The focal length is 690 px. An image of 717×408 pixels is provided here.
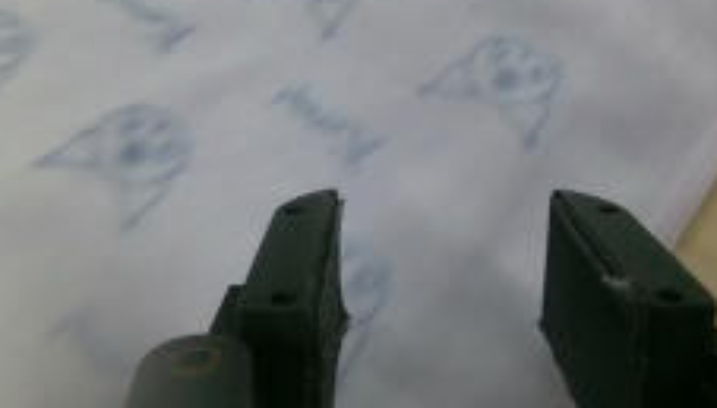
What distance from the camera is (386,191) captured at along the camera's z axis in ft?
0.467

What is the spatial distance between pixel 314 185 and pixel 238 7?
0.060 m

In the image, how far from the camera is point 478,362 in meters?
0.112

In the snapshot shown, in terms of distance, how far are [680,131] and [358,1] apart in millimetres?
84

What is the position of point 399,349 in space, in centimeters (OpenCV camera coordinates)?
(0.7, 2.5, 11.7)

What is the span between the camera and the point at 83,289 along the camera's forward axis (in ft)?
0.488

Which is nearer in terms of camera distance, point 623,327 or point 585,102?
point 623,327

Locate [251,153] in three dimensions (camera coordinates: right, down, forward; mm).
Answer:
(-25, -12, 163)

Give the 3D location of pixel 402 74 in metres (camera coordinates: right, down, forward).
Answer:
(0.011, -0.031, 0.164)

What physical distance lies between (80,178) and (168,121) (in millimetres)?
25

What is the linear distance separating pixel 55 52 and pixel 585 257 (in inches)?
6.15

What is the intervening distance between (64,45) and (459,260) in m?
0.126

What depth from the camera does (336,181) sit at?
15.0 centimetres

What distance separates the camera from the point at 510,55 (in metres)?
0.158

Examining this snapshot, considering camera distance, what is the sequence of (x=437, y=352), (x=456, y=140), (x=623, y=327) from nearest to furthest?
(x=623, y=327) < (x=437, y=352) < (x=456, y=140)

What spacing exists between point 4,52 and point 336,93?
94 millimetres

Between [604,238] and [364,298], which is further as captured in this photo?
[364,298]

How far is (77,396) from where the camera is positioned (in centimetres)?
13.0

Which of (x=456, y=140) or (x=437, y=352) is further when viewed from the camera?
(x=456, y=140)

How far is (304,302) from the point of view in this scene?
7.4 cm

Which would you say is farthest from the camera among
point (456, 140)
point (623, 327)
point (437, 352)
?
point (456, 140)

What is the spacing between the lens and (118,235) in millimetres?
157

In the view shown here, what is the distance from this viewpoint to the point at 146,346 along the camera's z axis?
0.134 metres
